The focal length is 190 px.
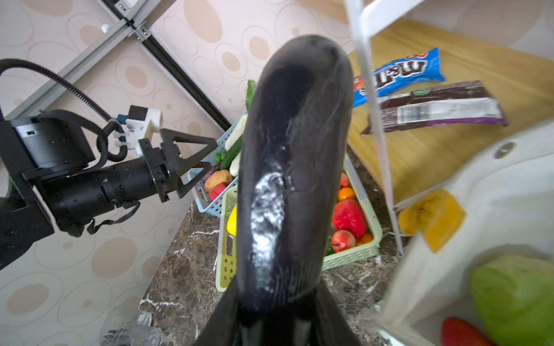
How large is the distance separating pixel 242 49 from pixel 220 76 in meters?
0.145

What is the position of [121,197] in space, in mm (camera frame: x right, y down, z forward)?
(-210, 34, 262)

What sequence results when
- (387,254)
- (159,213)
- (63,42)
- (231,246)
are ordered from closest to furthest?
(387,254), (231,246), (63,42), (159,213)

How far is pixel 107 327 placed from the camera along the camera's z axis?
535 millimetres

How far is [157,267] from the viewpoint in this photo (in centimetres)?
64.2

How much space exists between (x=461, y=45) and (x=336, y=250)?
31.2 centimetres

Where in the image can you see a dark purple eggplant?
[293,164]

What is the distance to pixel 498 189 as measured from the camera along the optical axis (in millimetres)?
141

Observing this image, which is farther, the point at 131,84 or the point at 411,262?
the point at 131,84

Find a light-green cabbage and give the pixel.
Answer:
(516,287)

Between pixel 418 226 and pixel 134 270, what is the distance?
0.743 meters

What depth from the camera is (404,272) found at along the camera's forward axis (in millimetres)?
135

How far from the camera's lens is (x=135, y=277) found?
59.1 cm

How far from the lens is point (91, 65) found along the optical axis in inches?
19.25

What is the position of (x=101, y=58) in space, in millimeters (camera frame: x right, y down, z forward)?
(-476, -289, 526)

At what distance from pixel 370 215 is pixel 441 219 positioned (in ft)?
0.481

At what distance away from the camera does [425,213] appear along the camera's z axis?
138 mm

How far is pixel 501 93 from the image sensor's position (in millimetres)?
201

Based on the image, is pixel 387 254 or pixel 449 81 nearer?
pixel 449 81
